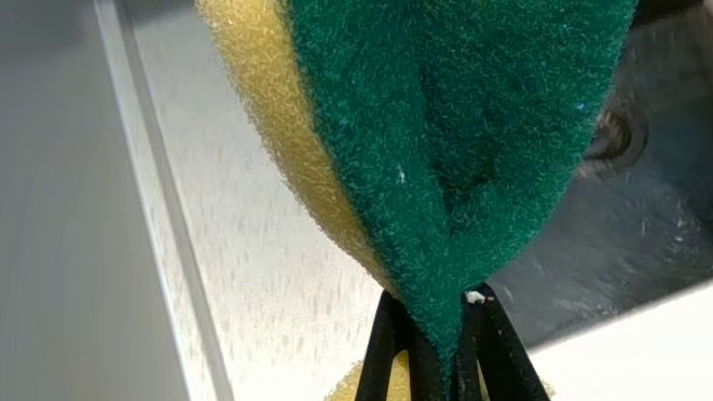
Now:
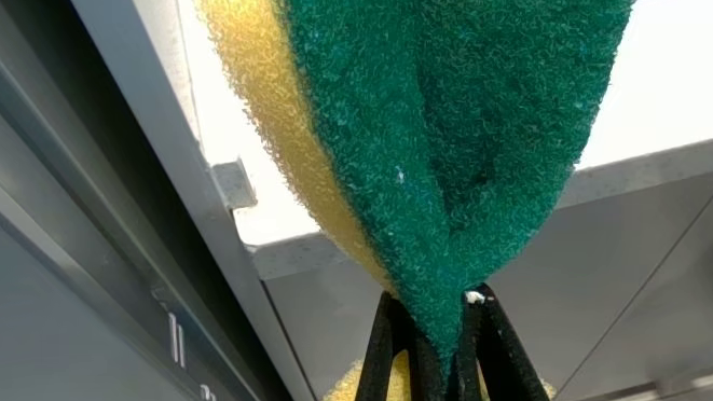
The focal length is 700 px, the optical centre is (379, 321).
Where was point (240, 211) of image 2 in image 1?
out of view
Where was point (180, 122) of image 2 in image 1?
out of view
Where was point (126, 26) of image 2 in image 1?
out of view
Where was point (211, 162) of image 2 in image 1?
out of view
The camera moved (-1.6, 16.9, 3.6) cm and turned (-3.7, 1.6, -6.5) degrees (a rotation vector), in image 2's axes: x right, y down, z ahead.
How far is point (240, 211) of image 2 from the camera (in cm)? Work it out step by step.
Same point in image 1: out of view, so can't triangulate
Estimated depth ~ 34.5 cm
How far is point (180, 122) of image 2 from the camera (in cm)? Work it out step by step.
Same point in image 1: out of view, so can't triangulate
Estimated depth ~ 27.6 cm
